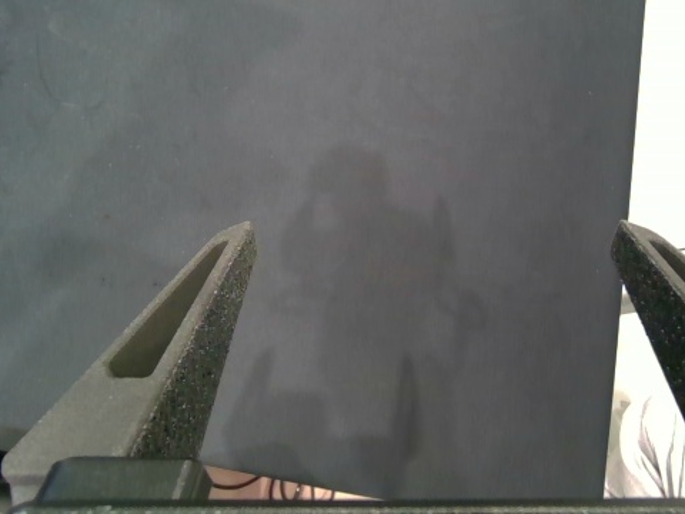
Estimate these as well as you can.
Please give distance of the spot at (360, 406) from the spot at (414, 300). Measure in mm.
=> 88
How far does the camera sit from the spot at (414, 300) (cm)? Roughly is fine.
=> 35
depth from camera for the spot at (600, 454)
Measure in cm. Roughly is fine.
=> 34
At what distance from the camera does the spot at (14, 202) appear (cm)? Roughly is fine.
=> 34
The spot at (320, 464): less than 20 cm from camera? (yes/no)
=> no
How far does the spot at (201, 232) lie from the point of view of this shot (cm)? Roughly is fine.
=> 35
